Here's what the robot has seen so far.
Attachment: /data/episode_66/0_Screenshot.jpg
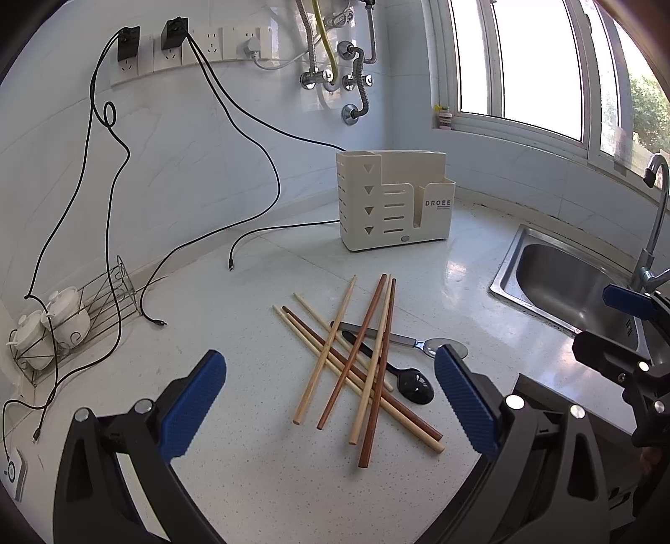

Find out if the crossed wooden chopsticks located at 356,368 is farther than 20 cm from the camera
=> Yes
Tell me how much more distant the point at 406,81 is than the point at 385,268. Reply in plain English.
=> Around 21.8 cm deeper.
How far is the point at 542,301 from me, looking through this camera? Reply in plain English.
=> The point at 542,301 sits about 49.8 cm away.
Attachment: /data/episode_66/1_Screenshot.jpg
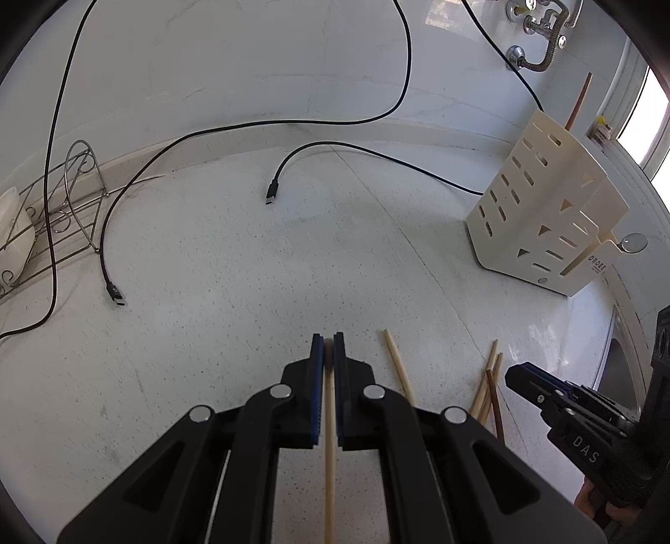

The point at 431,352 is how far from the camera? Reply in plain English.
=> 18.1 cm from the camera.
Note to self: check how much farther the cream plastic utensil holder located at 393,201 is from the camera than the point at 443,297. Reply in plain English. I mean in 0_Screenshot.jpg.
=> 6.9 cm more distance.
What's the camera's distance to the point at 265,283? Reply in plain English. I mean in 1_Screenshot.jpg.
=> It's 18.9 cm away.
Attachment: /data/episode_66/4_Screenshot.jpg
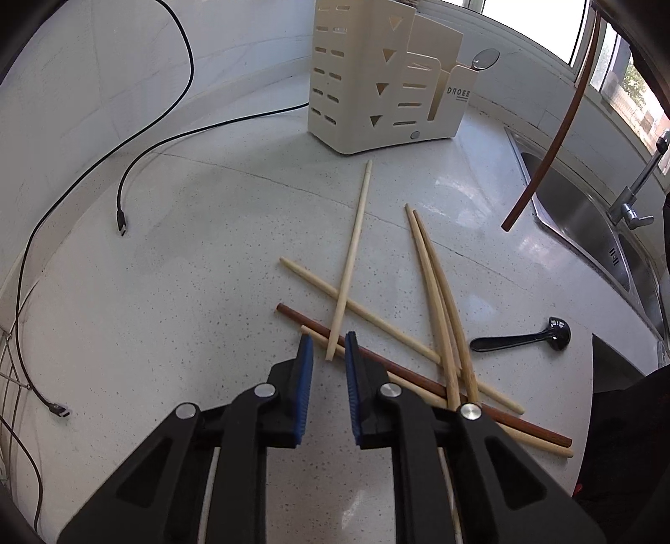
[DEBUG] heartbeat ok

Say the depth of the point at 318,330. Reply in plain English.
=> That's 14.4 cm.
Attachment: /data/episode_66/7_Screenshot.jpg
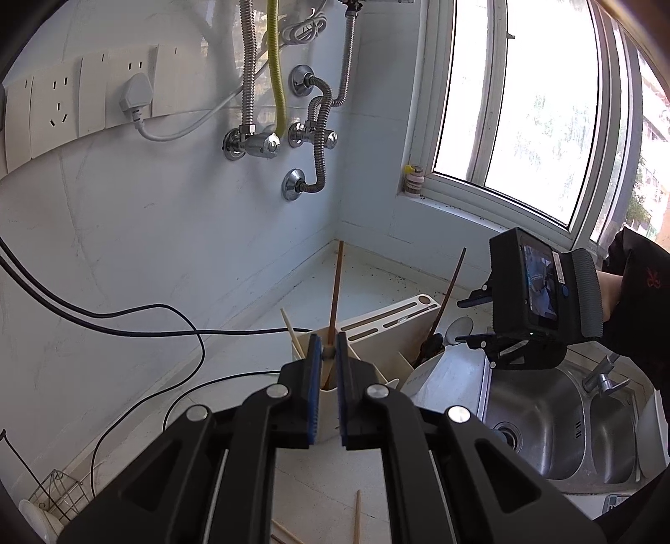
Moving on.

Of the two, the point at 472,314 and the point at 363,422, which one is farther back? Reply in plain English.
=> Looks like the point at 472,314.
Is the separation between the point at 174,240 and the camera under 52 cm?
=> Yes
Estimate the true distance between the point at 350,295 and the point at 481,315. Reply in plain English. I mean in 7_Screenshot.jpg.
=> That's roughly 35.1 cm.
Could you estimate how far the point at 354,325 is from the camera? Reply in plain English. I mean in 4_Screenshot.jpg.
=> Maybe 15.0 cm.
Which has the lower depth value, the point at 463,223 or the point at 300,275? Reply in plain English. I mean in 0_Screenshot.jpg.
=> The point at 300,275 is closer to the camera.
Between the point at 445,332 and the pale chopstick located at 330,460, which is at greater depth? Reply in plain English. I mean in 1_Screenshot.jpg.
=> That's the point at 445,332.
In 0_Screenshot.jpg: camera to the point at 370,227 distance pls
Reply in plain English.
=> Looks like 42.6 cm.
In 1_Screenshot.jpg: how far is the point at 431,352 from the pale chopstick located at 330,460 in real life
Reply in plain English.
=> Estimated: 10.9 cm.
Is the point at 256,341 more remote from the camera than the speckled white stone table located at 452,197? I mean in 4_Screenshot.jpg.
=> No
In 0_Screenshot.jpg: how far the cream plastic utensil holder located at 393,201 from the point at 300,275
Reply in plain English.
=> That's roughly 19.7 cm.
